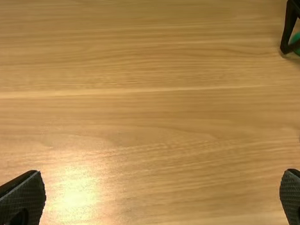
(1) Find which of point (x=283, y=93) and point (x=0, y=153) lies farther from the camera. Return JSON.
Solution: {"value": "point (x=283, y=93)"}
(2) In this picture, how far from the camera is point (x=151, y=95)? (in millimetres) Return JSON.
Solution: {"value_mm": 305}
(3) Depth to point (x=180, y=174), please. (in millimetres) Return JSON.
Solution: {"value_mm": 234}
(4) Identify the one closer to the camera: point (x=100, y=218) or point (x=27, y=77). Return JSON.
Solution: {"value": "point (x=100, y=218)"}
